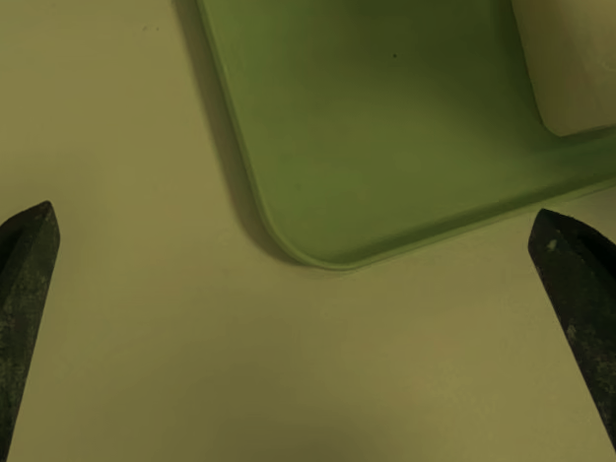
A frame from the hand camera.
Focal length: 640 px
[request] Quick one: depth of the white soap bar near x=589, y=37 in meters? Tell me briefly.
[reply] About 0.31 meters.
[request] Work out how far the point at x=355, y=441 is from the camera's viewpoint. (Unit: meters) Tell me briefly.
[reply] About 0.27 meters.
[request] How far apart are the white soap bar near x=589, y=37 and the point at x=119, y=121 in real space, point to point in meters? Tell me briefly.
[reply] That's roughly 0.22 meters.
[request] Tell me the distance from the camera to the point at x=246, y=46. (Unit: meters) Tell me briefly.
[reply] About 0.27 meters.
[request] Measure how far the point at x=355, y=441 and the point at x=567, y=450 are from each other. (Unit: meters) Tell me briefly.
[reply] Just about 0.11 meters.
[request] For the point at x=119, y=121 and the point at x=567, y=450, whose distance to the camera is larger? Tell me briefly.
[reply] The more distant is the point at x=567, y=450.
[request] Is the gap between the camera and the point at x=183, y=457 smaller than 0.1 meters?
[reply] no
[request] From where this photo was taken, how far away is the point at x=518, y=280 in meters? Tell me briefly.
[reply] 0.31 meters from the camera.
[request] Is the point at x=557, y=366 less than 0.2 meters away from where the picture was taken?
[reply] no
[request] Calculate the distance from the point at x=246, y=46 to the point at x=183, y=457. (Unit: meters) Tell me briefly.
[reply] I'd say 0.17 meters.
